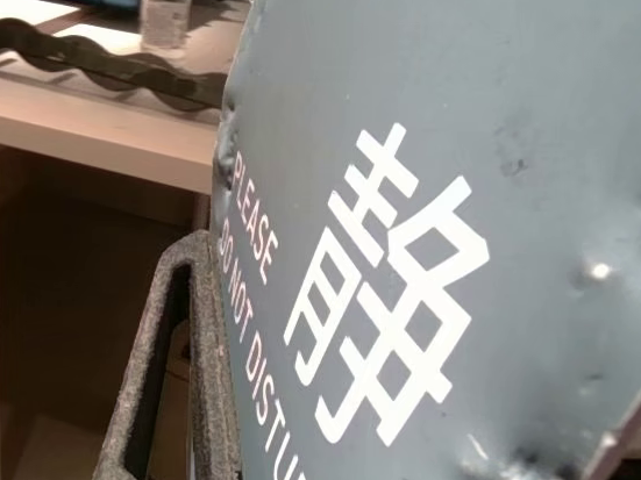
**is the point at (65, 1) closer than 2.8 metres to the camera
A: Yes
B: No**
A

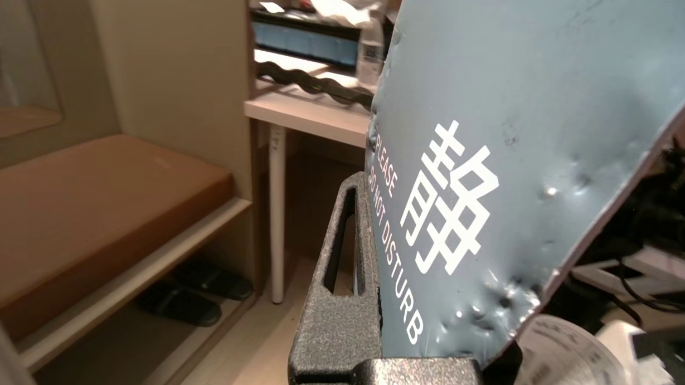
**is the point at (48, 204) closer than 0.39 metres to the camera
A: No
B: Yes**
A

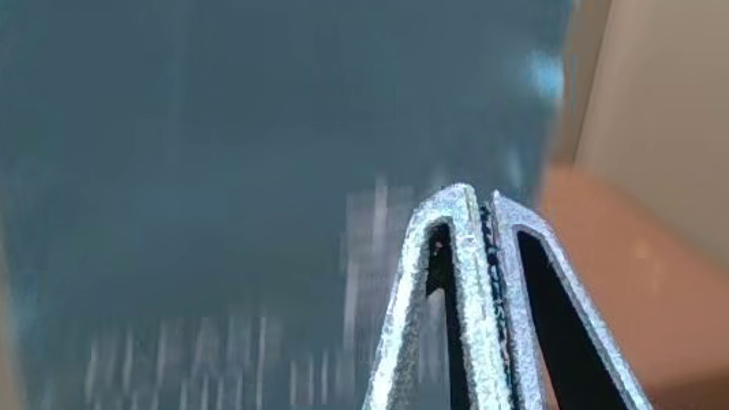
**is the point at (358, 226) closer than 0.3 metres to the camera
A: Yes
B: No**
A

